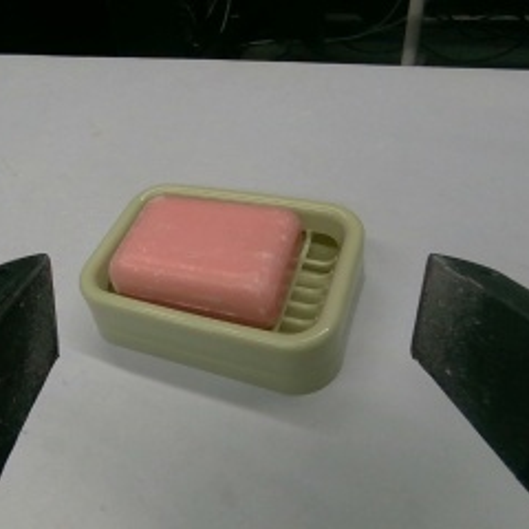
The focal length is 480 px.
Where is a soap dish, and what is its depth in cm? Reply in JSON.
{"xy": [285, 358], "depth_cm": 18.5}
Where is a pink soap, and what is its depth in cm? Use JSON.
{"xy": [203, 258], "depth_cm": 20.3}
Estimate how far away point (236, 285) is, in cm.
19.3
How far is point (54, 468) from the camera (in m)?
0.20
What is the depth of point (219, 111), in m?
0.36
